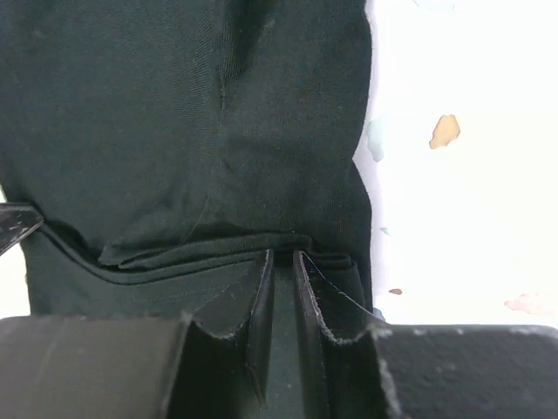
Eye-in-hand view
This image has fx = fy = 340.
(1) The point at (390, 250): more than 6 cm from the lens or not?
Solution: yes
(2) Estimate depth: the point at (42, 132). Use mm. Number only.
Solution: 187
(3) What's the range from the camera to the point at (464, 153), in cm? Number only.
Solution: 11.6
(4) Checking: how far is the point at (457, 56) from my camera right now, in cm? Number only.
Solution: 10.7
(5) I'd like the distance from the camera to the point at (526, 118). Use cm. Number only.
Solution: 10.5
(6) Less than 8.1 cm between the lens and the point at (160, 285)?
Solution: no
